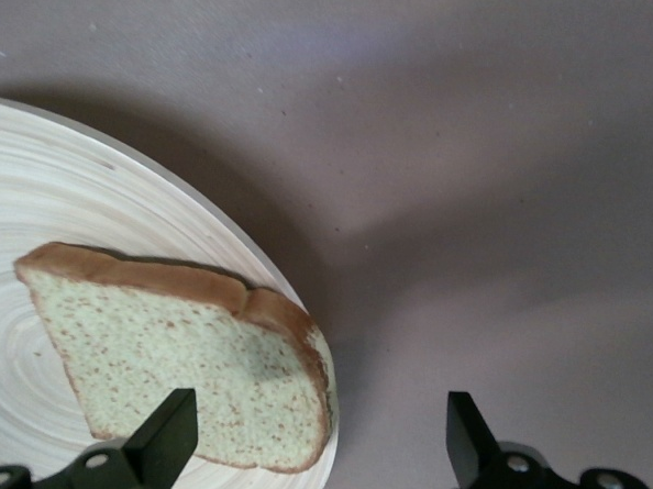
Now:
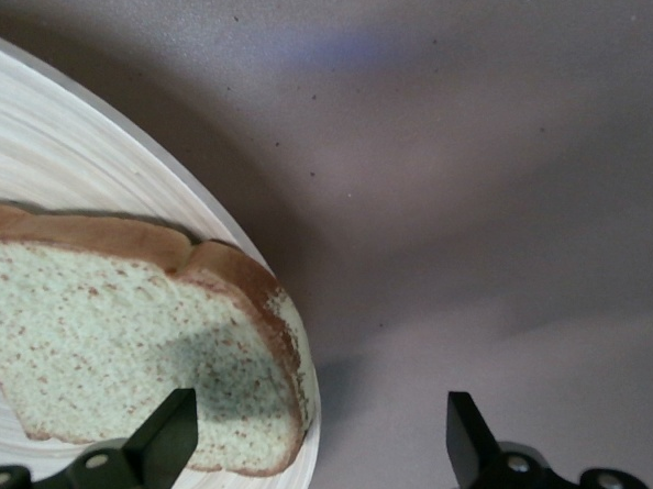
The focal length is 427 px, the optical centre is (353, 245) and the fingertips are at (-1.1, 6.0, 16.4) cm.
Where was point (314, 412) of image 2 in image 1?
[335, 421]
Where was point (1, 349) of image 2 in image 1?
[83, 364]
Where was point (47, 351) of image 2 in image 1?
[123, 367]
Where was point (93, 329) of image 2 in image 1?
[166, 352]
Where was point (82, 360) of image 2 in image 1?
[151, 376]
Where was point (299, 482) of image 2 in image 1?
[318, 480]
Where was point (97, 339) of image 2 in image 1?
[167, 359]
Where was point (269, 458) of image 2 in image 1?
[298, 458]
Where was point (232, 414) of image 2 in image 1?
[271, 422]
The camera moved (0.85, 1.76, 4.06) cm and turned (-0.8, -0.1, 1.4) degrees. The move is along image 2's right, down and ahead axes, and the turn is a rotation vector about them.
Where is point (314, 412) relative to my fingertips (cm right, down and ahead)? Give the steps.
In image 1: (335, 421)
Lens distortion: small
Corrected for the turn = (335, 421) rotated by (0.8, 0.1, -1.4) degrees = (340, 414)
Parallax in x = 340 - 314 = 26 px
Pixels from centre = 340 - 353 = -13 px
Depth = (focal length * move right - pixels from centre * move ahead) / parallax = (427 * 0.85 - (-13) * 4.06) / 26 = (362.95 - (-52.78)) / 26 = 415.73 / 26 = 16.0 cm
Right of the camera = (x - centre x) * depth / focal length = (314 - 353) * 16.0 / 427 = -1.5 cm
Down from the camera = (y - centre y) * depth / focal length = (412 - 245) * 16.0 / 427 = 6.3 cm
Offset = (right, down, depth) - fingertips = (-1.5, 6.3, 16.0) - (-1.1, 6.0, 16.4) = (-0.4, 0.3, -0.4) cm
Between the fingers? yes
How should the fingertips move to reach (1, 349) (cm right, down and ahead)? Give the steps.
In image 1: (83, 364)
Lens distortion: small
Corrected for the turn = (83, 364) rotated by (0.8, 0.1, -1.4) degrees = (88, 364)
Parallax in x = 88 - 1 = 87 px
Pixels from centre = 88 - 353 = -265 px
Depth = (focal length * move right - pixels from centre * move ahead) / parallax = (427 * 0.85 - (-265) * 4.06) / 87 = (362.95 - (-1075.9)) / 87 = 1438.85 / 87 = 16.5 cm
Right of the camera ~ -13.8 cm
Down from the camera ~ 4.1 cm
Offset = (right, down, depth) - fingertips = (-13.8, 4.1, 16.5) - (-1.1, 6.0, 16.4) = (-12.7, -1.9, 0.1) cm
Between the fingers? no
